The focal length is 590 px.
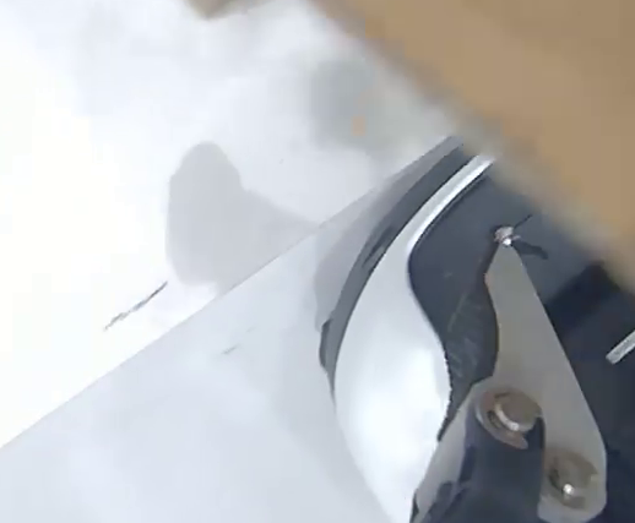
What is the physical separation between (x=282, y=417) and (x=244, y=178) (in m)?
0.11

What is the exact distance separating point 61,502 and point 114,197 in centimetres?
15.6

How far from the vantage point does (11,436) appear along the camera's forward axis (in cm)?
26.4

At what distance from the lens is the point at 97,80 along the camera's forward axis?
9.10 inches

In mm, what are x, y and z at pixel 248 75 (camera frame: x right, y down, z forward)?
(-27, -76, 236)

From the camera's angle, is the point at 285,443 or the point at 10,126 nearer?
the point at 10,126

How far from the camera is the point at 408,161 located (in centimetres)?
24.7

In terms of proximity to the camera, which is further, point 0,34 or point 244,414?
point 244,414

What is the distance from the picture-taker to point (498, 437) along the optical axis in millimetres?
90

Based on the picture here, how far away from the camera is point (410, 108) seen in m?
0.24

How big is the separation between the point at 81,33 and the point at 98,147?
4.9 cm

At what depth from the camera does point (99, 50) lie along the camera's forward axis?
0.751 ft

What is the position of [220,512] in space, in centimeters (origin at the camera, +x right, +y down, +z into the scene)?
(-4.6, 11.9, 28.0)

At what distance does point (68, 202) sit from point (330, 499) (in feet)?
0.59

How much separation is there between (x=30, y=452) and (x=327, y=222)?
18.0 centimetres

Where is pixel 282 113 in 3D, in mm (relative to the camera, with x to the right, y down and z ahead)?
(-14, -61, 240)

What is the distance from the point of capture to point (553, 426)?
0.322 feet

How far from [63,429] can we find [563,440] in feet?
0.77

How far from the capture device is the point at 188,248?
0.25m

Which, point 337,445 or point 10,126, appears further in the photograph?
point 337,445

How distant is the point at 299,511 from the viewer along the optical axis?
0.923 feet
